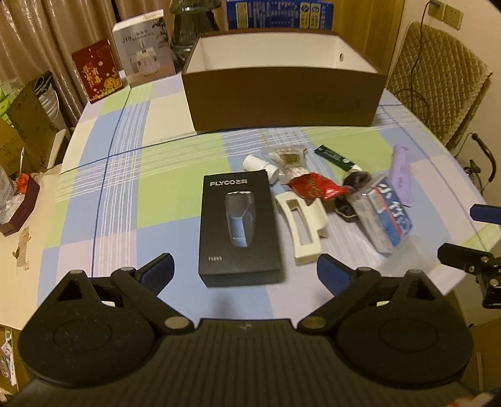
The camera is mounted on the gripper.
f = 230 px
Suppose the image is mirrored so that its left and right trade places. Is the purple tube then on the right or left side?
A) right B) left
B)
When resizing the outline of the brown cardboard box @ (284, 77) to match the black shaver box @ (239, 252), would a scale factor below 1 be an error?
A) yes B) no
B)
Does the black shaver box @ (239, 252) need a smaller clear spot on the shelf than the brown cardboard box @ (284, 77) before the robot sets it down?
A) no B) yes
B)
